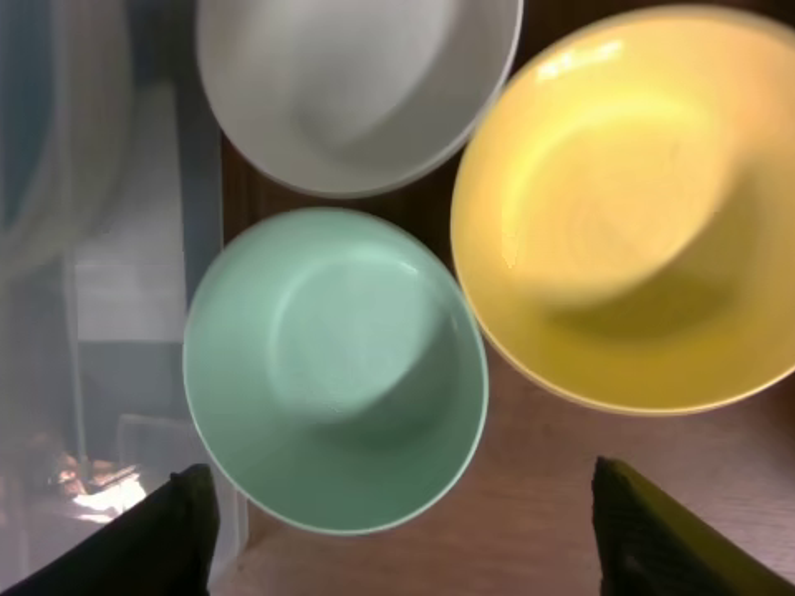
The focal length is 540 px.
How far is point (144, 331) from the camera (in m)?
0.271
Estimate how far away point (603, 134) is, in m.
0.206
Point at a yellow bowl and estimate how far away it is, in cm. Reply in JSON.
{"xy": [673, 206], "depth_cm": 20.1}
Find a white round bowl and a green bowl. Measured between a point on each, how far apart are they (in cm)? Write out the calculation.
White round bowl: at (353, 83), depth ≈ 23.4 cm
Green bowl: at (335, 366), depth ≈ 24.4 cm
Gap in the image plane ≈ 12.5 cm
Depth gap = 24.4 − 23.4 = 1.0 cm
Total distance = √(gap in the image plane² + depth gap²) = √(12.5² + 1.0²) = 12.5 cm
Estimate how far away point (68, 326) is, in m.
0.284
